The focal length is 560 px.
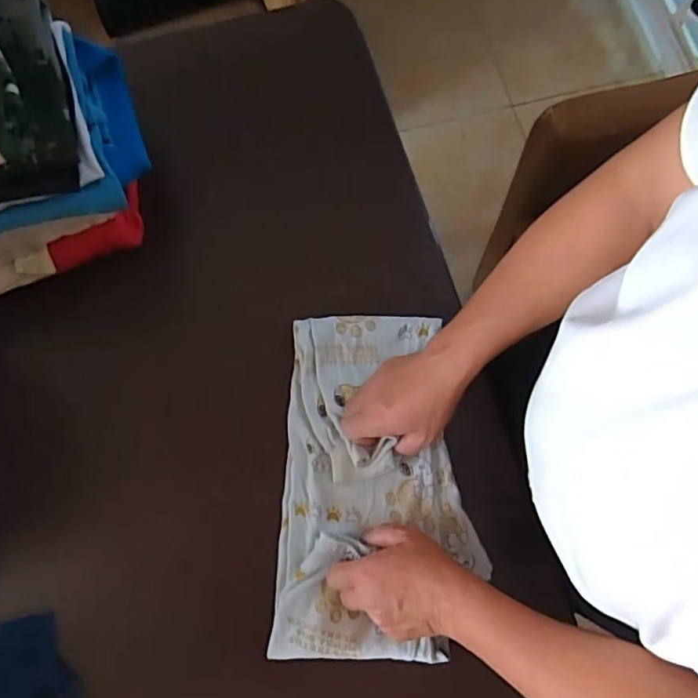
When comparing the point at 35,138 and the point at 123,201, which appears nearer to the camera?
the point at 35,138

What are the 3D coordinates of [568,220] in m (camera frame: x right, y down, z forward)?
(0.187, -0.107, 0.472)

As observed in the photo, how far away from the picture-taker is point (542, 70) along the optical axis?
2.088 meters

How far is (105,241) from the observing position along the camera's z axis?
68.7 cm

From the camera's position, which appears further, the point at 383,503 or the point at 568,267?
the point at 383,503

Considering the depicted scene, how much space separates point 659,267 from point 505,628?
324mm

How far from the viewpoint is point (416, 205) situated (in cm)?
85.2

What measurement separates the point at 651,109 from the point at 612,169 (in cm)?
63.4

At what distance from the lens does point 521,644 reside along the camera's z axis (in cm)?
44.0

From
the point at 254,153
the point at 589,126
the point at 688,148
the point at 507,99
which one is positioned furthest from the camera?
the point at 507,99

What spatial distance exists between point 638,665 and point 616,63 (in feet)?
6.729

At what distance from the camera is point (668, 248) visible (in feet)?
1.000

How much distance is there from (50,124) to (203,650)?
680 mm

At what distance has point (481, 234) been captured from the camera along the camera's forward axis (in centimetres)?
170.3

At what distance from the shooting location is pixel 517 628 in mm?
453

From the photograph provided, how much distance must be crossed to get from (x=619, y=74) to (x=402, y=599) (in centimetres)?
199.9

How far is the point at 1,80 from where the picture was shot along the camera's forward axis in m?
0.547

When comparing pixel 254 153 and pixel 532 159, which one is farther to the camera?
pixel 532 159

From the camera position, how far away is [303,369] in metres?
0.660

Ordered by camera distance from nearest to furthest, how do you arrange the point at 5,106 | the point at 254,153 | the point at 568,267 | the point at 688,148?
the point at 688,148, the point at 568,267, the point at 5,106, the point at 254,153

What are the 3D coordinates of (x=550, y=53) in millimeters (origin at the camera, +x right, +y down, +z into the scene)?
(744, -1072, 2081)

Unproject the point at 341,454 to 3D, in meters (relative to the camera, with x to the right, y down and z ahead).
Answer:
(-0.006, 0.121, 0.630)

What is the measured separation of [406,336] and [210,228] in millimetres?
400
